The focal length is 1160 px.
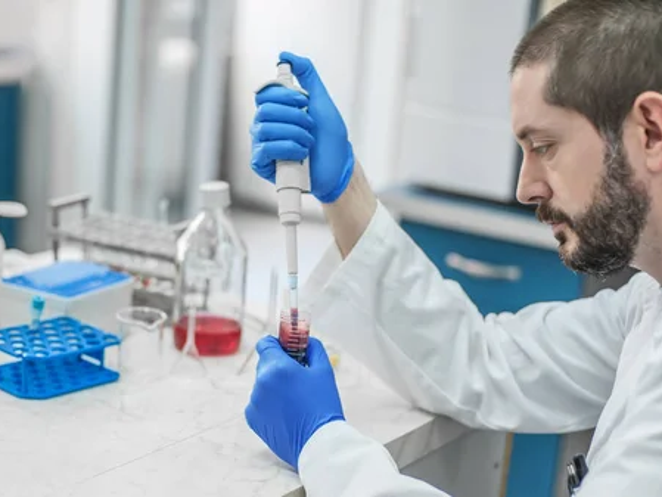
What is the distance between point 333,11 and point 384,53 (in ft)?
0.68

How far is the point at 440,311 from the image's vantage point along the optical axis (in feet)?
4.96

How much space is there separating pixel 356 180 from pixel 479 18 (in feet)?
3.80

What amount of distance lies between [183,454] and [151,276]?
1.63 ft

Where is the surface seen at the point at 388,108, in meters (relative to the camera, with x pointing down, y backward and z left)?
(-0.40, -3.34, -0.17)

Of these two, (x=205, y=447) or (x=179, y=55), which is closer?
(x=205, y=447)

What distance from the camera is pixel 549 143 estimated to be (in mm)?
1275

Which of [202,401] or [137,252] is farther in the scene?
[137,252]

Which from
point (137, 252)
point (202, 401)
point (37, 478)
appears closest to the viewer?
point (37, 478)

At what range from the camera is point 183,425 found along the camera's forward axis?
52.6 inches

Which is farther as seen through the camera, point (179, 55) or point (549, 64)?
point (179, 55)

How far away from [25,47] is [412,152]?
1.16 m

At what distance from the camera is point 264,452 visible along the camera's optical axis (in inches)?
51.0

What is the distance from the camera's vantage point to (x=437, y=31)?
2.64m

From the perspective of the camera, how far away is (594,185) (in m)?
1.24

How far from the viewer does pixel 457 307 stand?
1533mm

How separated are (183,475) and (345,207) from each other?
0.45 m

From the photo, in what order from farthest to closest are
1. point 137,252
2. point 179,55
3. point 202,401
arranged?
point 179,55 → point 137,252 → point 202,401

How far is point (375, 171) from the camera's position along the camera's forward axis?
3331 millimetres

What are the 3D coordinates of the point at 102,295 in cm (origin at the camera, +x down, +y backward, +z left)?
(6, -157, 31)

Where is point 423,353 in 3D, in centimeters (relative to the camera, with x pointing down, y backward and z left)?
(14, -150, -12)

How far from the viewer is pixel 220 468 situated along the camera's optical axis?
1.24m

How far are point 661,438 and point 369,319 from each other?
1.59 ft
